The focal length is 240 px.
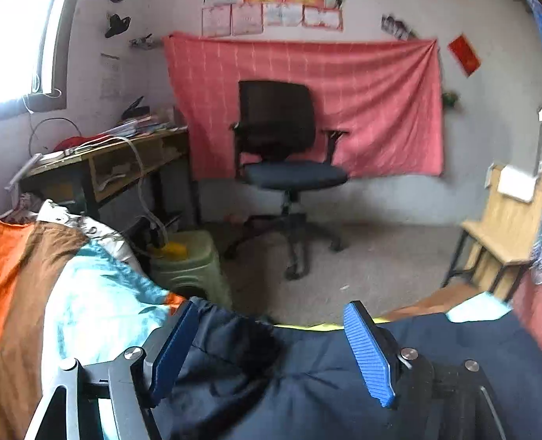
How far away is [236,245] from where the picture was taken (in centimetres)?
130.5

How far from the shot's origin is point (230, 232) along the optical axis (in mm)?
1541

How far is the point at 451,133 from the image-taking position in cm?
138.8

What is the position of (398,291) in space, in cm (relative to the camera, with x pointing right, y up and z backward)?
(63.2, -34.1, -103.5)

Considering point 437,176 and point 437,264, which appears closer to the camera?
point 437,264

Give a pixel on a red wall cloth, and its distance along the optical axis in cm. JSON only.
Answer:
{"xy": [366, 106], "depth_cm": 135.3}

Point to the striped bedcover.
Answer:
(32, 310)

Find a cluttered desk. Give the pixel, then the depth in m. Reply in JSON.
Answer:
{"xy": [110, 161], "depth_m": 0.598}

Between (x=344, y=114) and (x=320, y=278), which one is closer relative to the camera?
(x=320, y=278)

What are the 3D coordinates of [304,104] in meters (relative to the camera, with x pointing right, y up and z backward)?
(0.192, 0.669, -1.275)

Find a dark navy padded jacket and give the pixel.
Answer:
[307, 409]

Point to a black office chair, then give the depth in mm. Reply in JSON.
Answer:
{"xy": [283, 149], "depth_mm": 1334}

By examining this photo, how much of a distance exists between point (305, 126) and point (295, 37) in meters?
0.646

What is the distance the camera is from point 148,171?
0.839 m

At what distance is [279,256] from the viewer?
1.303 meters

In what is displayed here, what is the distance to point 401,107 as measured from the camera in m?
1.330

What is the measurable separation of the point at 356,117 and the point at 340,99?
161 mm

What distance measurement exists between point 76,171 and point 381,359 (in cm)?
69.3

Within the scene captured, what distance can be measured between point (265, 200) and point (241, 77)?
2.678ft

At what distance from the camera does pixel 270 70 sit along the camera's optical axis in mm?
1249

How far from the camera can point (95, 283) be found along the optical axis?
254 mm

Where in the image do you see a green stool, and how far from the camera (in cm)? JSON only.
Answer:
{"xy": [189, 263], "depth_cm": 71.9}
